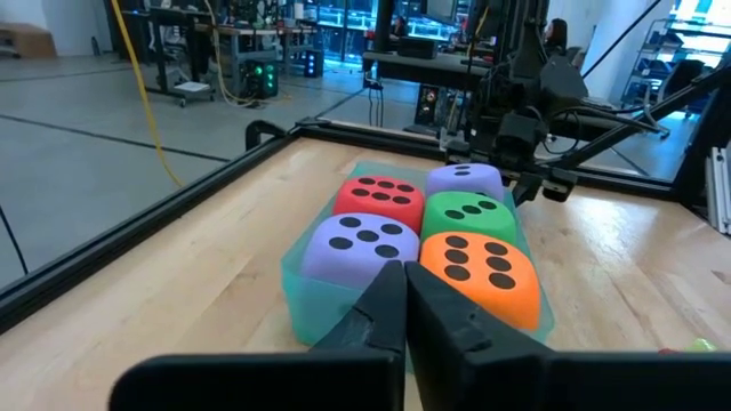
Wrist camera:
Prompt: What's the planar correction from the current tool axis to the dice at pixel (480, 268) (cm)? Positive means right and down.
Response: +6.6, +7.0

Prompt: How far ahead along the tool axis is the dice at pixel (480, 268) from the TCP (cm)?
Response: 12.8

